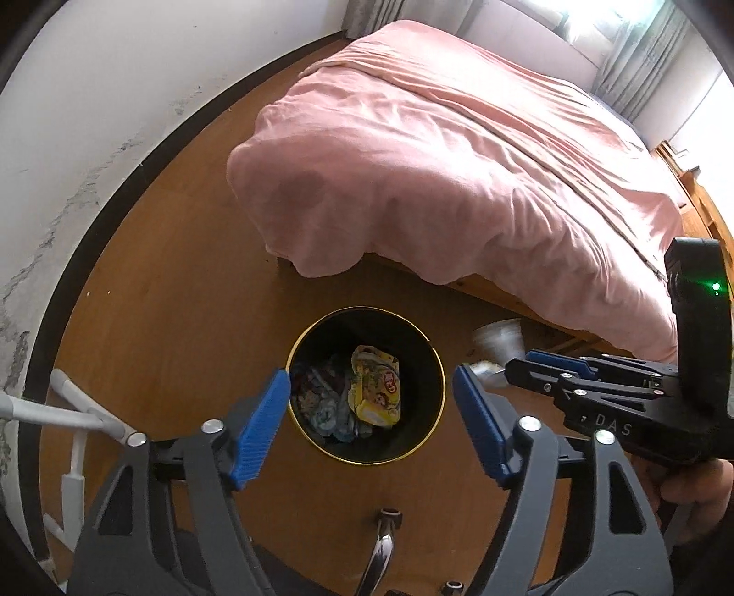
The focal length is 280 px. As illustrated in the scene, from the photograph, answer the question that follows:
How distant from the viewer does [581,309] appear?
476 millimetres

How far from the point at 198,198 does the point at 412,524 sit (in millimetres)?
1085

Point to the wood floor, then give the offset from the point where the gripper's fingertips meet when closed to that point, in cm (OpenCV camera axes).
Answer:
(175, 294), offset (-49.0, -4.4, 46.5)

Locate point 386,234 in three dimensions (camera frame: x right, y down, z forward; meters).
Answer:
(0.027, -0.091, 0.399)

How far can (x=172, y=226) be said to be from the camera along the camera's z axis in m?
0.66

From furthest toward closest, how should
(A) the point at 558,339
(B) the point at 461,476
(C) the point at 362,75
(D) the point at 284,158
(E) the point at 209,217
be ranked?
(A) the point at 558,339 > (E) the point at 209,217 > (B) the point at 461,476 > (C) the point at 362,75 > (D) the point at 284,158

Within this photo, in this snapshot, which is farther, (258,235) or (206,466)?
(258,235)

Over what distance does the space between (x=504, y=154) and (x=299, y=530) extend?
2.981 ft

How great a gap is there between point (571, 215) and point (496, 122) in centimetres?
33.3

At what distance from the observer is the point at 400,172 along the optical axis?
31.7cm

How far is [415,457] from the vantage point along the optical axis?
0.59 meters

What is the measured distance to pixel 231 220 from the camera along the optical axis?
72.4 cm

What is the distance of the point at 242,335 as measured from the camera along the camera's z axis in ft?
1.99

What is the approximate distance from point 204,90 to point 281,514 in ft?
4.57

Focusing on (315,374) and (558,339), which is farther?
(558,339)

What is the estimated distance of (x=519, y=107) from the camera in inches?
30.46

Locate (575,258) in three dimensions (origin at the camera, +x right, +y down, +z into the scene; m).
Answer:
(0.362, -0.069, 0.392)

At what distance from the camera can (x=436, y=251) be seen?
1.377ft
